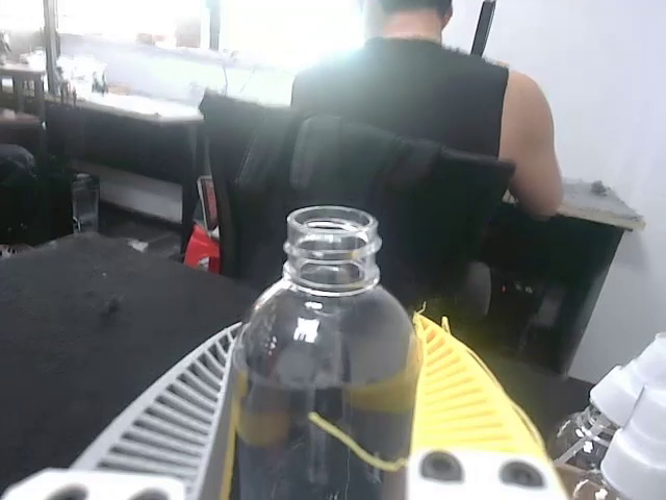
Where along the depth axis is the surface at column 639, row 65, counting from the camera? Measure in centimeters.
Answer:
133.7 centimeters
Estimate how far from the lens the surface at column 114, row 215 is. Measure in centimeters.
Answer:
245.6 centimeters
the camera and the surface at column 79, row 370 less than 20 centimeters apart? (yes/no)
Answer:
No
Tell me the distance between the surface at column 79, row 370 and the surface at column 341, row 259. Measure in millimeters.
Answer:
319 millimeters
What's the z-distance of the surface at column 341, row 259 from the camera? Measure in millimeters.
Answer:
104 millimeters
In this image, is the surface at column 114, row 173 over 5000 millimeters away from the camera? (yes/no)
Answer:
No
